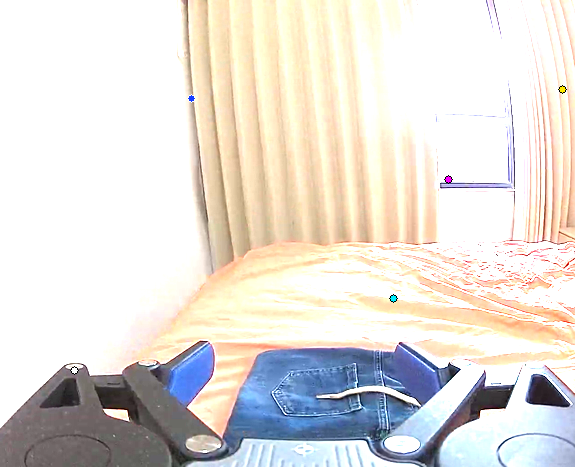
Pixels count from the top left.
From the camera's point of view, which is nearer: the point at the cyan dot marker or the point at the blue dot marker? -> The point at the cyan dot marker
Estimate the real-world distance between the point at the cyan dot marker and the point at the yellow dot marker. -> 1.96 m
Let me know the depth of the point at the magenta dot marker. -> 1.91 m
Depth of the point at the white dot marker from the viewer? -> 0.08 m
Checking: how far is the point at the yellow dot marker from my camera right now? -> 1.46 m
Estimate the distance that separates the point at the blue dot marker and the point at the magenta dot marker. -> 1.67 m
